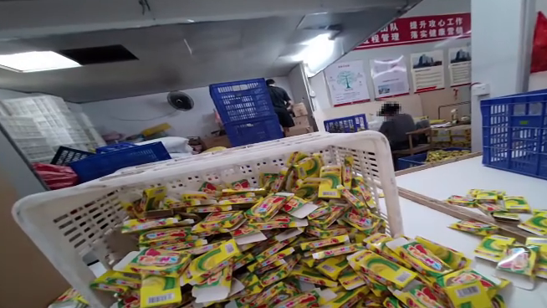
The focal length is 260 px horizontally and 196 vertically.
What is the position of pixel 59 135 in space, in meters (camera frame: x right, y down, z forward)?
(-3.015, -0.294, 4.397)

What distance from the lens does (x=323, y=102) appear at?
17.407ft

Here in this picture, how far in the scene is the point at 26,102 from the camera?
440.0cm

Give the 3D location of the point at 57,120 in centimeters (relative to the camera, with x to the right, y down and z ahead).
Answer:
(-309.5, -59.5, 451.8)

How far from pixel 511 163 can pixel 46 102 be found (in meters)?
5.45

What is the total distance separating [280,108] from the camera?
4.78 m

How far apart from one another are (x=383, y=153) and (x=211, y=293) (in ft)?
1.50

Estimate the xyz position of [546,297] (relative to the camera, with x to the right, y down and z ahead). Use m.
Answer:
(0.479, 0.330, 0.347)

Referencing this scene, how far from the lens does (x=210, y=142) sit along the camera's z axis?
20.943ft

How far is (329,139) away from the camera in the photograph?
47.2 centimetres

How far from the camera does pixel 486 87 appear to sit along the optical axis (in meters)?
1.65

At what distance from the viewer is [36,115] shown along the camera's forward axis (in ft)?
14.59

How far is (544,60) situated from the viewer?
1.41 metres

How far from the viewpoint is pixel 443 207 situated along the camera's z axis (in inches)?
29.95
